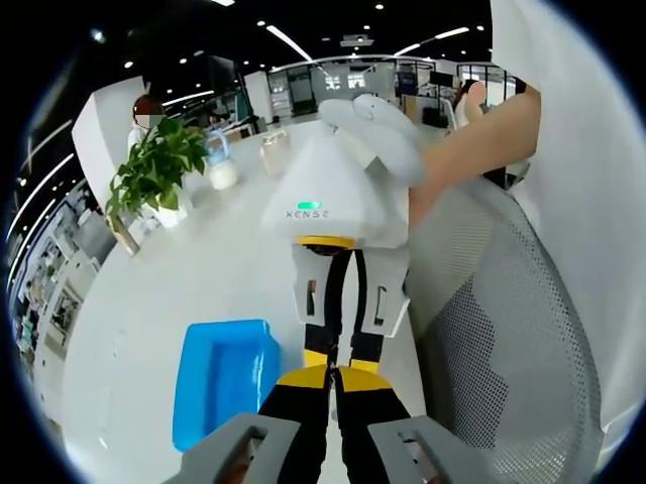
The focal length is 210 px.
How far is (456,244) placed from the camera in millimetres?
241

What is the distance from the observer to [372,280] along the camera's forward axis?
13.9cm

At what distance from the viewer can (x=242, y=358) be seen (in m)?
0.24

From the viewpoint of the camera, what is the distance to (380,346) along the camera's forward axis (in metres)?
0.14

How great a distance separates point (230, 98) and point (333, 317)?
18.575 ft

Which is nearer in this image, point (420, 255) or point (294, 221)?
point (294, 221)

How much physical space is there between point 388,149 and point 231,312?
30.8 centimetres

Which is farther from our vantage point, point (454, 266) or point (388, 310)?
point (454, 266)

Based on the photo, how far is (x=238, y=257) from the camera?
0.38 m

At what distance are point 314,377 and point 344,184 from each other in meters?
0.09

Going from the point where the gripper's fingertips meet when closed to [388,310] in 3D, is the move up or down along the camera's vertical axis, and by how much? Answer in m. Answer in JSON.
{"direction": "up", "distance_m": 0.027}

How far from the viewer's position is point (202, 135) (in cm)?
45.5

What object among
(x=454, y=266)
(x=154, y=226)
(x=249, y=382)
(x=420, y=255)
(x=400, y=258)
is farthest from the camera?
(x=154, y=226)

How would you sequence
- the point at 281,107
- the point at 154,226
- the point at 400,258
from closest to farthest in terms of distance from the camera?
the point at 400,258, the point at 154,226, the point at 281,107

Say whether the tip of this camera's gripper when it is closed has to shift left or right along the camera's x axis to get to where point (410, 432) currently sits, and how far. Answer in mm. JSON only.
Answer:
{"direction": "right", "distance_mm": 19}

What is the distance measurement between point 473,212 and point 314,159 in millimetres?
219

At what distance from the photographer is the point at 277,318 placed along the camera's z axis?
27.9cm

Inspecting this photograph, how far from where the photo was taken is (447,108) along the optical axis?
1.07 m

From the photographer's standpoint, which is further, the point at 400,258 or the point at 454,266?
the point at 454,266

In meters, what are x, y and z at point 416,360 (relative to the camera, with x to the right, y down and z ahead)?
(0.093, 0.112, 0.214)

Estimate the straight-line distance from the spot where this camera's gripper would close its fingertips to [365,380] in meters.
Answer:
0.03

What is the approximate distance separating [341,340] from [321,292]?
0.12 meters

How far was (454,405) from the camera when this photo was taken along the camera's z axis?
0.17m

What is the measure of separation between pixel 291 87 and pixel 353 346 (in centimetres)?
608.1

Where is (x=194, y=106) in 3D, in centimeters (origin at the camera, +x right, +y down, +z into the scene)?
(-333.0, -370.5, 315.1)

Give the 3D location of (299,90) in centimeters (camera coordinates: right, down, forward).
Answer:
(-92.6, -444.3, 408.4)

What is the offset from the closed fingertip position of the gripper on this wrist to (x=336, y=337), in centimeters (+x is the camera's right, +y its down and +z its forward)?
(-0.2, -0.1, 4.2)
